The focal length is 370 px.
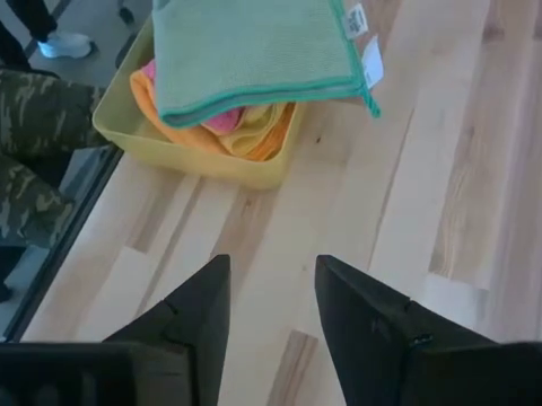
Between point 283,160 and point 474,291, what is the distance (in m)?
0.181

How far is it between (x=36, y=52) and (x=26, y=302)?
1.869 m

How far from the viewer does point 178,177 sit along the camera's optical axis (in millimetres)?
367

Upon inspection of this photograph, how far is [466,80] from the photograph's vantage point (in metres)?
0.373

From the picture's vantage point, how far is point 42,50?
1656 mm

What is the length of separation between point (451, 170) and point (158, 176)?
27.7cm

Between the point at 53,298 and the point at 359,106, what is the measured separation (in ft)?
1.159

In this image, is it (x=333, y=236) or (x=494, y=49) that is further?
(x=494, y=49)

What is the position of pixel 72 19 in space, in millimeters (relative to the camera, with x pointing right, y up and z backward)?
(-1041, 964, -1831)

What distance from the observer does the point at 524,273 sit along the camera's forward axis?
29.6 cm

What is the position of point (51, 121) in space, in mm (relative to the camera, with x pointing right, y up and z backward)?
(-455, 170, -719)

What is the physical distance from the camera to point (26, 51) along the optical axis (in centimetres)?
168.4

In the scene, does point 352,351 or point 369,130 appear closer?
point 352,351

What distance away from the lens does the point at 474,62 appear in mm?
381

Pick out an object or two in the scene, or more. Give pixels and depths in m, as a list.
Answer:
- orange towel (203,133): 0.341 m
- hot pink towel (227,118): 0.322 m
- yellow towel (258,122): 0.331 m

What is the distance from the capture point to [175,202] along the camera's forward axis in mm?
357

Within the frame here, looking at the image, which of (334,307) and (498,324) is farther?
(498,324)

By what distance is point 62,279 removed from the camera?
1.108ft
